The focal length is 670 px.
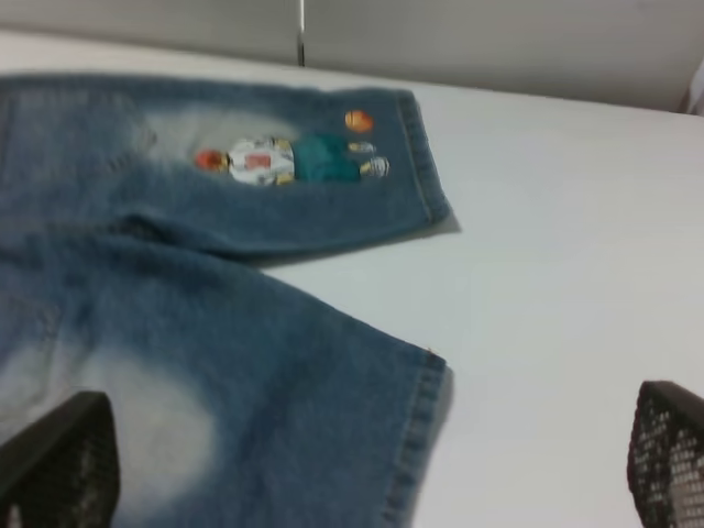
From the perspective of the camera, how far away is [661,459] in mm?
104

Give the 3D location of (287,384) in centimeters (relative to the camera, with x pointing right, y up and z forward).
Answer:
(-4.4, -7.7, 43.6)

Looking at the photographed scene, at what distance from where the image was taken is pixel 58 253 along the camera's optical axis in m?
0.484

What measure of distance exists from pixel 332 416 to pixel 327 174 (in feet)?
0.712

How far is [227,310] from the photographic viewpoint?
469 mm

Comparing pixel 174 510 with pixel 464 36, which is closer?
pixel 174 510

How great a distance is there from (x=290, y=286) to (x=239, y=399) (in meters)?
0.093

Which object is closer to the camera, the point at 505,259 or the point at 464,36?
the point at 505,259

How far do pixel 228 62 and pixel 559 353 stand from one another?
0.438 m

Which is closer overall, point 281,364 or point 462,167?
point 281,364

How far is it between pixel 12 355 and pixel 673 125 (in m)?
0.604

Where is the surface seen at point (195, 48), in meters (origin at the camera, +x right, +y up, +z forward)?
(-0.172, 0.233, 0.726)

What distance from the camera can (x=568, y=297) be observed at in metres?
0.503

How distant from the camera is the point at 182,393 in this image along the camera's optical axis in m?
0.428

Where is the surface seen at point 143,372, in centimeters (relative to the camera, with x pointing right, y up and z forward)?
(-13.7, -6.9, 43.6)

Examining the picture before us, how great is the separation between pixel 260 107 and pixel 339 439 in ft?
1.070

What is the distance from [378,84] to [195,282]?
0.314m

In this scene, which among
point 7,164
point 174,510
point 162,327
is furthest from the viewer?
point 7,164

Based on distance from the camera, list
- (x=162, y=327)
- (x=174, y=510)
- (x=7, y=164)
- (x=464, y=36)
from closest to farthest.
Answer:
(x=174, y=510) < (x=162, y=327) < (x=7, y=164) < (x=464, y=36)

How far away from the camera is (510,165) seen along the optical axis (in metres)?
0.599

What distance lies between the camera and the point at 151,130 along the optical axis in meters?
0.578

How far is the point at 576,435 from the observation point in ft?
1.415

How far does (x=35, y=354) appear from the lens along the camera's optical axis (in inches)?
17.28
